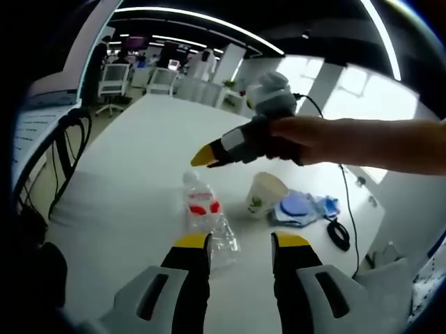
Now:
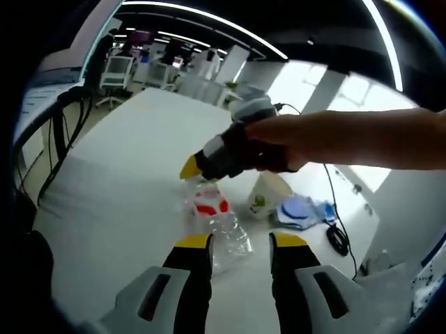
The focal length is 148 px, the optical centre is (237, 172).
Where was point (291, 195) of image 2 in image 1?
[286, 194]
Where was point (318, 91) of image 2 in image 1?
[316, 84]
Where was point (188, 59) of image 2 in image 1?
[185, 61]
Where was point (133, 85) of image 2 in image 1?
[131, 90]
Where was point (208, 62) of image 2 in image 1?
[203, 62]
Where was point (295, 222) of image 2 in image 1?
[294, 219]
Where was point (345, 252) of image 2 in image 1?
[347, 246]
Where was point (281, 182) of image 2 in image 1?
[278, 182]
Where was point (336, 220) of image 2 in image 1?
[338, 215]
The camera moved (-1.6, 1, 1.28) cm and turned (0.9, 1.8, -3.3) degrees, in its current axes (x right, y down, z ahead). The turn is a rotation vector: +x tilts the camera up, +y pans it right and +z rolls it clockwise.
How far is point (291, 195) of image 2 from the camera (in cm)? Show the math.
Match in image 1: (286, 194)
Lens distortion: small
Corrected for the turn = (286, 194) rotated by (-0.9, -1.8, 3.3) degrees = (280, 199)
Shift in x = 280 − 291 = -11 px
Pixels from centre = 280 − 237 = 43 px
Depth = (focal length × move right − pixels from centre × move ahead) / shift = (148 × (-1.6) − 43 × 1.28) / (-11) = (-236.8 − 55.04) / (-11) = -291.84 / (-11) = 26.5 cm
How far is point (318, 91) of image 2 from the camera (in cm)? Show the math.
Match in image 1: (316, 84)
Lens distortion: too large to triangulate
Depth by eye ≈ 257.7 cm
